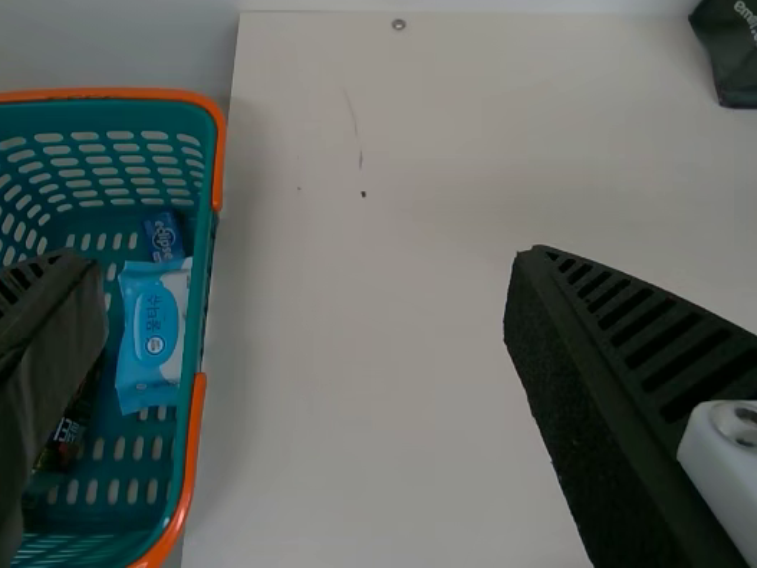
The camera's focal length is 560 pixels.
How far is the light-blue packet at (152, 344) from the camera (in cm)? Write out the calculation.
Actual size ~ 13.9 cm
Edge pixels: (150, 405), (156, 263)
Apparent size = sqrt((156 - 150)**2 + (405 - 263)**2) = 142 px
Depth = focal length * actual size / apparent size = 560 * 13.9 / 142 = 54.8 cm
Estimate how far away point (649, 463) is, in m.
0.067
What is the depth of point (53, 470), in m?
0.497
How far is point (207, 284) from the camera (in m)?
0.445
